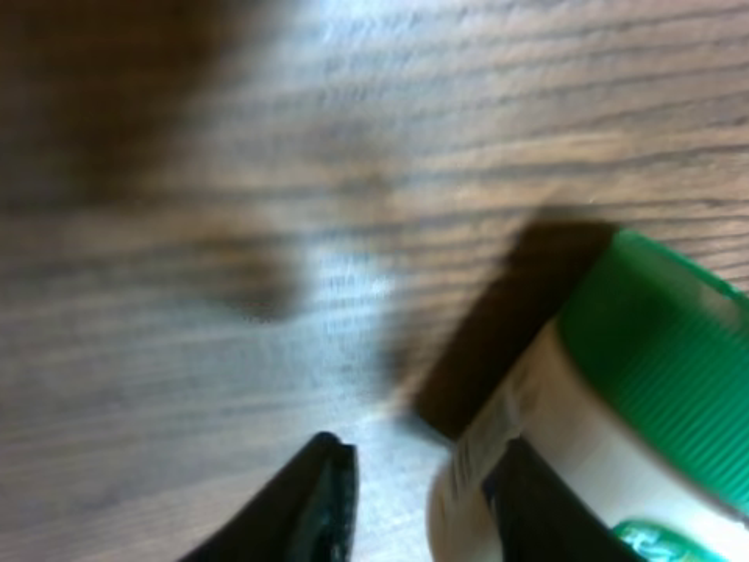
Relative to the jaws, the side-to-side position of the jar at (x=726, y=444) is 5.2 centimetres to the right.
